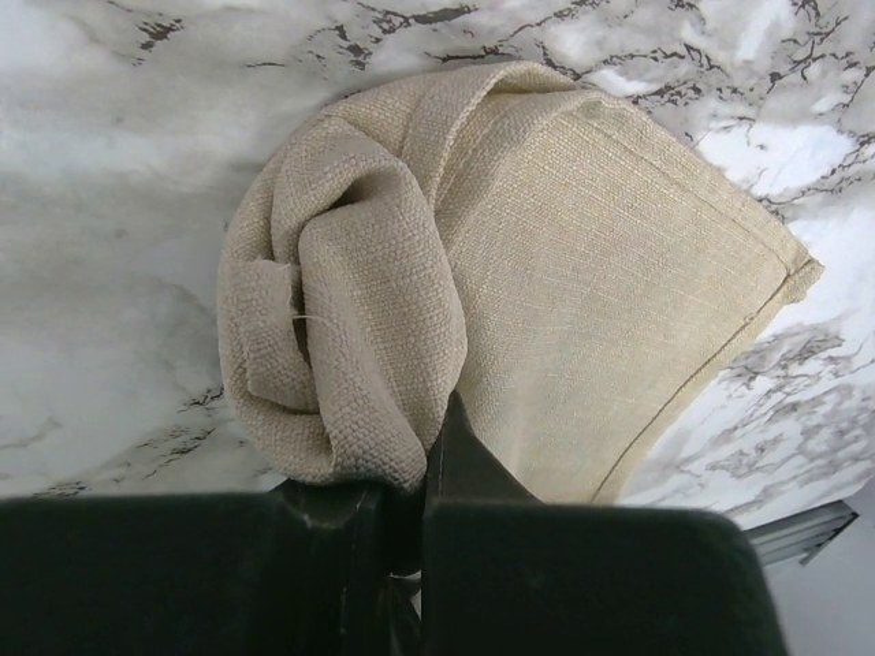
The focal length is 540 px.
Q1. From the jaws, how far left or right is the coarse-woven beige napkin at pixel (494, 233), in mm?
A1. About 20 millimetres to the right, I think.

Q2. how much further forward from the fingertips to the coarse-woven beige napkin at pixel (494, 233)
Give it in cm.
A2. The coarse-woven beige napkin at pixel (494, 233): 3.0 centimetres.

